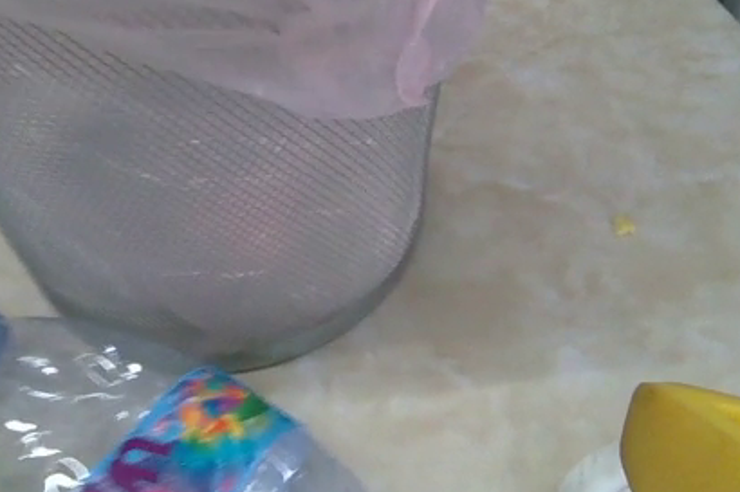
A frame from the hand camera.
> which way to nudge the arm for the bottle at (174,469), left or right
left
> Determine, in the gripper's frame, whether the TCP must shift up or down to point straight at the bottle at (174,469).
down
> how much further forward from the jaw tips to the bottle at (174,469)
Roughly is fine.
~4 in
